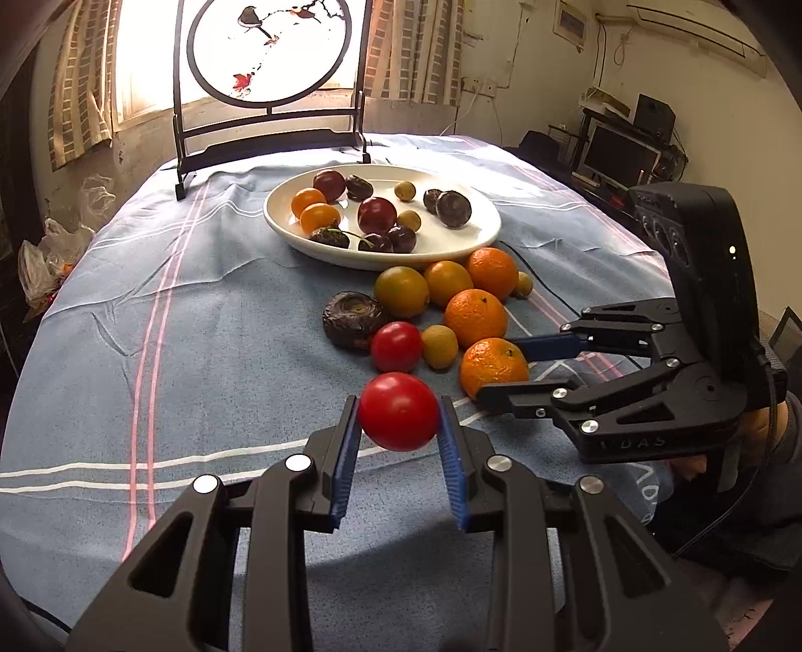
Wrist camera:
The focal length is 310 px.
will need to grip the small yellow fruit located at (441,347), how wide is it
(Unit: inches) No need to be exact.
1 inch.
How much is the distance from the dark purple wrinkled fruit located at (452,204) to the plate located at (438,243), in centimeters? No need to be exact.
6 centimeters.
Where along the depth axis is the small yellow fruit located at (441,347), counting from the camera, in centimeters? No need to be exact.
19 centimeters.
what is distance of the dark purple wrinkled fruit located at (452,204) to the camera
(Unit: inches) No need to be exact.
13 inches.
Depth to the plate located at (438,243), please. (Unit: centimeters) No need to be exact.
31 centimeters.
